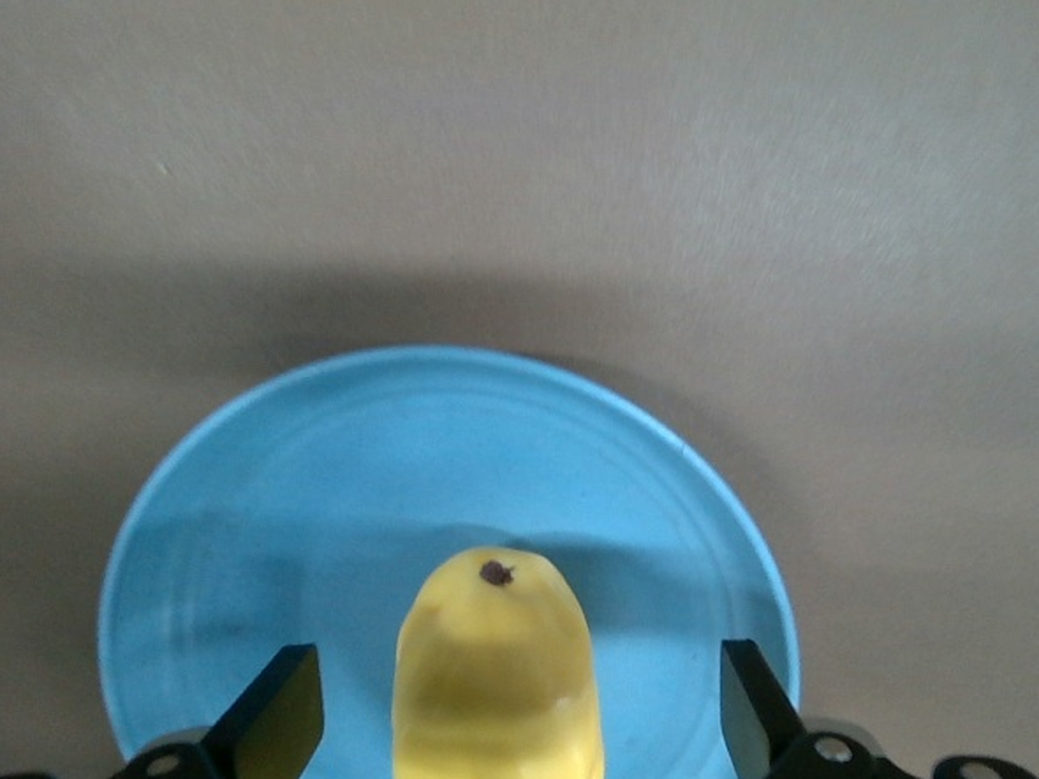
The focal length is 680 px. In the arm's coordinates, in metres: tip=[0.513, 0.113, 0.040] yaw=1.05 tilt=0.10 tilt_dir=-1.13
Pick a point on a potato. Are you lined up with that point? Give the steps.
Potato: pixel (502, 698)
Where the gripper would land: (522, 667)
Offset right in the picture ≈ -0.002 m
Offset up in the picture ≈ 0.004 m
Picture right, in the arm's axes = (cos(yaw), sin(yaw)) = (cos(1.05), sin(1.05)) = (0.498, 0.867)
Picture up, in the arm's axes = (-sin(yaw), cos(yaw)) = (-0.867, 0.498)
Move = offset right · picture right + offset up · picture up = -0.002 · (0.498, 0.867) + 0.004 · (-0.867, 0.498) = (-0.004, 0.000) m
Target = tip + move = (0.513, 0.113) + (-0.004, 0.000) = (0.509, 0.113) m
Length of the move = √((-0.004)² + 0.000²) = 0.004 m
Lined up (within 0.02 m)? 0.004 < 0.02, so yes
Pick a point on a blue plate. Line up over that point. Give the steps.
Blue plate: pixel (282, 522)
Where the gripper would land: (522, 667)
Offset right in the picture ≈ -0.073 m
Offset up in the picture ≈ 0.024 m
Picture right, in the arm's axes = (cos(yaw), sin(yaw)) = (cos(1.05), sin(1.05)) = (0.498, 0.867)
Picture up, in the arm's axes = (-sin(yaw), cos(yaw)) = (-0.867, 0.498)
Move = offset right · picture right + offset up · picture up = -0.073 · (0.498, 0.867) + 0.024 · (-0.867, 0.498) = (-0.057, -0.051) m
Target = tip + move = (0.513, 0.113) + (-0.057, -0.051) = (0.456, 0.062) m
Length of the move = √((-0.057)² + (-0.051)²) = 0.076 m
Lined up before the move (within 0.02 m)? 0.076 ≥ 0.02, so no
